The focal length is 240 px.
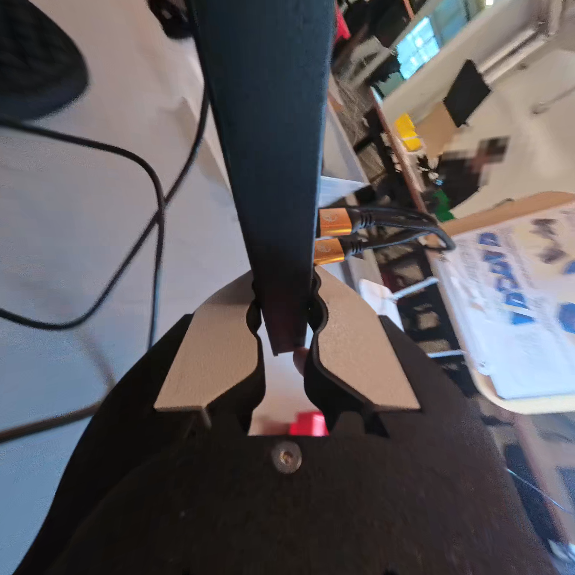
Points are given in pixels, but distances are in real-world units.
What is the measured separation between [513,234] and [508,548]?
0.541 metres

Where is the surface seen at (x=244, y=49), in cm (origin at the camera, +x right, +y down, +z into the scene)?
(-0.7, -4.1, 4.2)

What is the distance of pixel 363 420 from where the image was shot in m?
0.064

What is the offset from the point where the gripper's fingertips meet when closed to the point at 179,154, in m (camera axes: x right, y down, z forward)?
(-0.136, -0.160, 0.161)

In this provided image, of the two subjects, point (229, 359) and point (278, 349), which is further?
point (278, 349)

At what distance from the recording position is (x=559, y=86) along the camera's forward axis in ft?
10.807

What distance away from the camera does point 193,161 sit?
30.6 cm

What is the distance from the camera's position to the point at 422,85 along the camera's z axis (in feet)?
13.440

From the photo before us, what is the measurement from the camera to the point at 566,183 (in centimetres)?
319.4

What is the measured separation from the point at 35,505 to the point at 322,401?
19.2 cm

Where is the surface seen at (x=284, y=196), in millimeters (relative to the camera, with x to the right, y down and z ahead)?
(-1, -24, 64)

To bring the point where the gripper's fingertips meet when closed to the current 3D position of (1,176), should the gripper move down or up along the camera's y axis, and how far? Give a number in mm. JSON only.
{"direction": "up", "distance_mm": 74}

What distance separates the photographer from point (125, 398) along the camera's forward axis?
0.212ft

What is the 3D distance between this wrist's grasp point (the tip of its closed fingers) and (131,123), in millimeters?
279

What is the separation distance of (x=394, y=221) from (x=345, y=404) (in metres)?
0.106

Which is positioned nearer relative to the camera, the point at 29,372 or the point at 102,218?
the point at 29,372

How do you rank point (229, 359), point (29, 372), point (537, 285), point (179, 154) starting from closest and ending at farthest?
1. point (229, 359)
2. point (29, 372)
3. point (179, 154)
4. point (537, 285)

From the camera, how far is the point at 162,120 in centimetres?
30.3

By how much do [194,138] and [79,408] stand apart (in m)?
0.334

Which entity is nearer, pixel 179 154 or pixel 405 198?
pixel 179 154

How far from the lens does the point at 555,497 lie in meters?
1.184

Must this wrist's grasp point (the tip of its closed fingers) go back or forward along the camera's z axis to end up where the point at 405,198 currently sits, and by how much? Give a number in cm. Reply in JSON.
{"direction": "forward", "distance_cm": 155.9}

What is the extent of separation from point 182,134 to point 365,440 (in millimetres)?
390

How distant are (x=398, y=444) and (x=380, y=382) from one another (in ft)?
0.053

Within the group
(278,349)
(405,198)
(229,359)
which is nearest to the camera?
(229,359)

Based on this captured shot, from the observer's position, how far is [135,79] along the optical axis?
0.296 meters

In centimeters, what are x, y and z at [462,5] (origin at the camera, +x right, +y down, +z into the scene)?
(283.0, -456.2, 390.7)
